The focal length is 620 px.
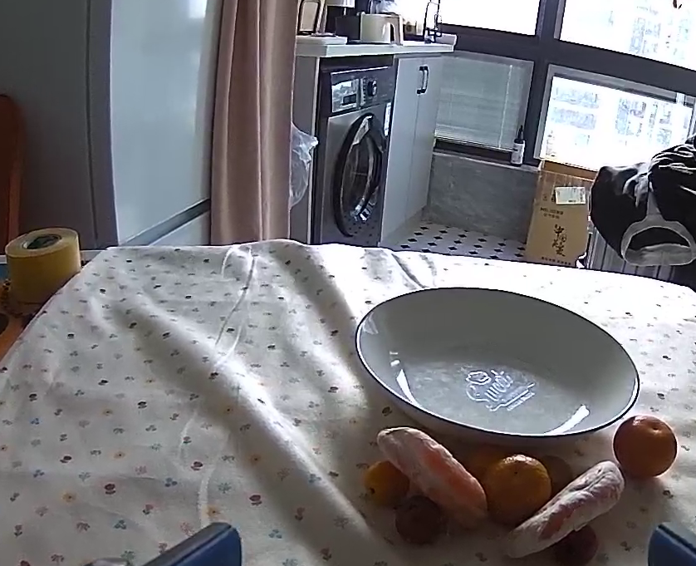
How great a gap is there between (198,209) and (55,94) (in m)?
0.436

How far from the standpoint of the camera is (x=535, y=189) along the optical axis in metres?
2.770

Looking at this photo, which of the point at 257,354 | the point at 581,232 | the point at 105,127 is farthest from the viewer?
the point at 581,232

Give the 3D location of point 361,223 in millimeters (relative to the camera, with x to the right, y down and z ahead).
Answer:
(46, -212, 2222)

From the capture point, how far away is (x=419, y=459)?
12.30 inches

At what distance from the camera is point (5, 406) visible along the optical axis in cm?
39.5

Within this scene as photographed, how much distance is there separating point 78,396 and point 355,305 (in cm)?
25.6

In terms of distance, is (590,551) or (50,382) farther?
(50,382)

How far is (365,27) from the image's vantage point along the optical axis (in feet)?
6.744

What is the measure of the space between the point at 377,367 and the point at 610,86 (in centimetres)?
274.8

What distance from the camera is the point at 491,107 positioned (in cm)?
294.8

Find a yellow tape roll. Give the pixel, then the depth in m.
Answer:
[44, 263], 0.554 m

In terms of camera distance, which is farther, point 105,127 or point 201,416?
point 105,127

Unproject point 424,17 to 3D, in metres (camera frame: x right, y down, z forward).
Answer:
(0.320, -1.275, 2.751)

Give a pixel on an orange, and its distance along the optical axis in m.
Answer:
[517, 488], 0.312 m

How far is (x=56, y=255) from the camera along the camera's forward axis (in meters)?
0.560

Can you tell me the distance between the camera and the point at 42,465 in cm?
34.5

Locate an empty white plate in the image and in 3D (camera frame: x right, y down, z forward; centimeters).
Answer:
(497, 359), at (11.8, 6.0, 47.7)

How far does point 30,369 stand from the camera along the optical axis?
433mm

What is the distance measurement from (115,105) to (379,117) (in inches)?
52.59
